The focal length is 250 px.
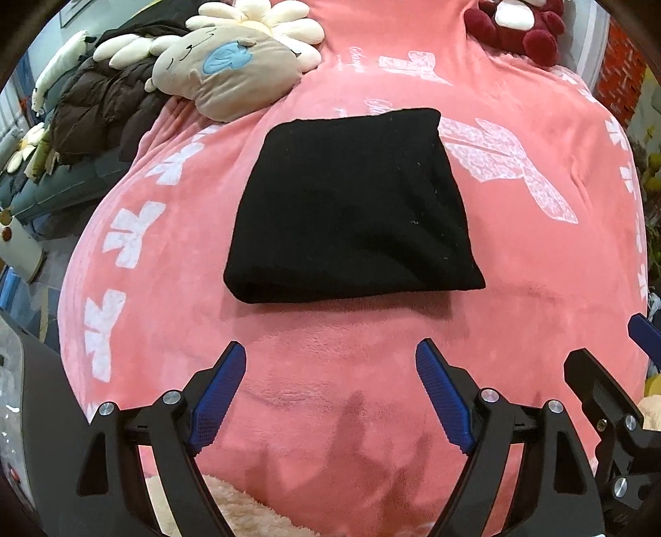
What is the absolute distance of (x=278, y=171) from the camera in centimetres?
20.8

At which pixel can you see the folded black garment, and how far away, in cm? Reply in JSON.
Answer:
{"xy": [351, 203], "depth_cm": 18.4}

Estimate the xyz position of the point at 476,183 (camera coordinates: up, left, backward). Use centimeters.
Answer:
(11.0, -17.0, -25.3)

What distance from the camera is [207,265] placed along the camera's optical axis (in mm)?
243

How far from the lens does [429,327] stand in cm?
18.3

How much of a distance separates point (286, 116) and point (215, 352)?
0.403 metres

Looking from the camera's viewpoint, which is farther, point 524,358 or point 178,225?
point 178,225

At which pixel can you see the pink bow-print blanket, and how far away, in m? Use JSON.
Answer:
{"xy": [516, 289], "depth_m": 0.190}

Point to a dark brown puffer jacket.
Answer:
(98, 111)

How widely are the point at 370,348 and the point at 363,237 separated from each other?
8.0 centimetres

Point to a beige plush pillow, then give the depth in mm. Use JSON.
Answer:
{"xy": [231, 70], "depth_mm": 377}

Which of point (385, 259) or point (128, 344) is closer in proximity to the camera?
point (385, 259)

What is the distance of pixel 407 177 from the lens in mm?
187

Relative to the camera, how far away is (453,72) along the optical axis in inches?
23.44

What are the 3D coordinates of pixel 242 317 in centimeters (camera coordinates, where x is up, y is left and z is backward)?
(-3.4, 7.6, -20.4)

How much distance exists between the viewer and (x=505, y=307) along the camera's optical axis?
0.184 m

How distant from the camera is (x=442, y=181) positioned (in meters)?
0.185

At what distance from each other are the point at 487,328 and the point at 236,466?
224 mm

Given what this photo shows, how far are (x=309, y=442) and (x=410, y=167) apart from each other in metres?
0.225

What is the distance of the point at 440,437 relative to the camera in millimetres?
148

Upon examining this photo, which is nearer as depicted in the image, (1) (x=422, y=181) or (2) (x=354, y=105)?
(1) (x=422, y=181)
